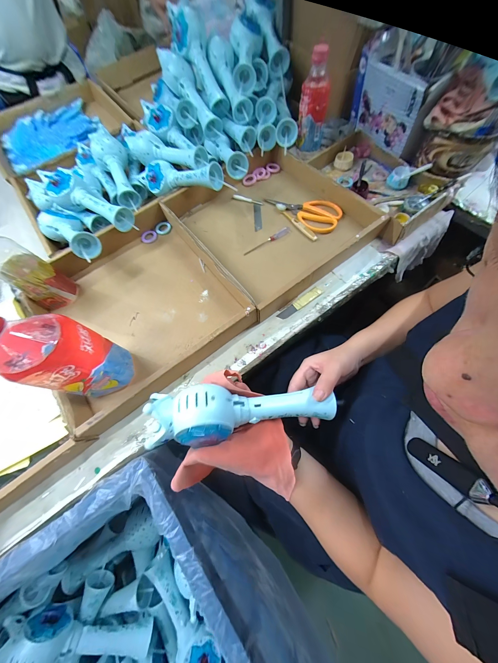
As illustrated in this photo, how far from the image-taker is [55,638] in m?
0.36

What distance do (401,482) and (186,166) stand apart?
67.9cm

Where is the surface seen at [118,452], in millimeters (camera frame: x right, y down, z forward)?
(-216, 200, 370)

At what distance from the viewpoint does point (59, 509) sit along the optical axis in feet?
1.13

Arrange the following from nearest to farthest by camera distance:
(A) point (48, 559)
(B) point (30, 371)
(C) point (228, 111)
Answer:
(B) point (30, 371)
(A) point (48, 559)
(C) point (228, 111)

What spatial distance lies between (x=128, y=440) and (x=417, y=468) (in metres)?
0.40

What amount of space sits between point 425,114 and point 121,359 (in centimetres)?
77.8

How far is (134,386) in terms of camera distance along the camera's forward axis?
406mm

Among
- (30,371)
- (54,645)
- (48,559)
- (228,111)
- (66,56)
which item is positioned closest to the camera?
(30,371)

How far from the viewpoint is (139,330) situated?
45.0 centimetres

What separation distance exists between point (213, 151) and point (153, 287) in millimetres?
385

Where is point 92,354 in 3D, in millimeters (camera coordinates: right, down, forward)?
(-218, 32, 312)

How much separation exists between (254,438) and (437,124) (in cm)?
69.5

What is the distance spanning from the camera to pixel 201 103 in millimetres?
523

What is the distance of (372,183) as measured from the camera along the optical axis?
1.872 ft

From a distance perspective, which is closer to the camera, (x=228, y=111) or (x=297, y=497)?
(x=297, y=497)

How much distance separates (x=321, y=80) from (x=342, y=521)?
787 millimetres

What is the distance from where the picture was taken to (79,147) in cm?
58.7

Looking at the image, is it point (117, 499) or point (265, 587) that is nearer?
point (117, 499)

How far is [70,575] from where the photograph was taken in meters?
0.45

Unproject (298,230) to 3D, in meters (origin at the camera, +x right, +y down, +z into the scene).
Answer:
(0.114, -0.233, 0.517)

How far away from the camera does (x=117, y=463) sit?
36.1 cm
